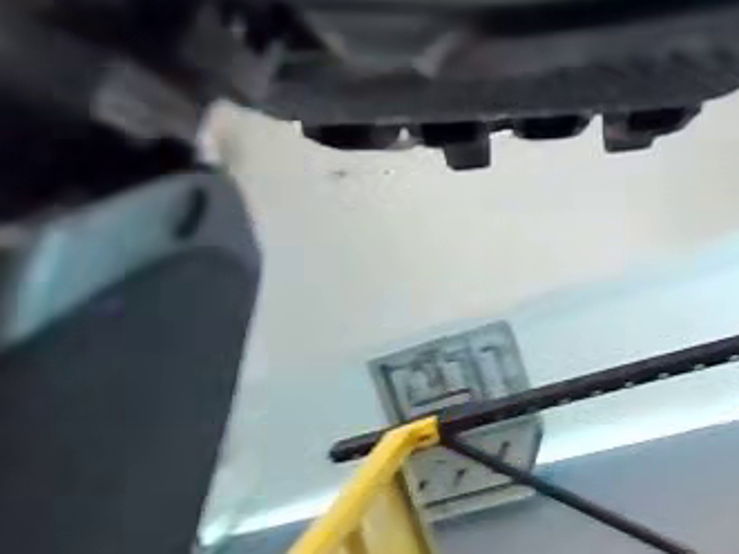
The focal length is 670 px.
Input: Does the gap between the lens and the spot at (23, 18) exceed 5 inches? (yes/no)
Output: no
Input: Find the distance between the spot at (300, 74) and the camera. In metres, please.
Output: 0.067 metres
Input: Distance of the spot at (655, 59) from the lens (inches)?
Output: 2.4 inches
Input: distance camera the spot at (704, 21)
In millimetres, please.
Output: 55 millimetres
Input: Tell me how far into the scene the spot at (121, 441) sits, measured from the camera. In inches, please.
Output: 2.7 inches
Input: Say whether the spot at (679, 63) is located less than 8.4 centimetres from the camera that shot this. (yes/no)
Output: yes
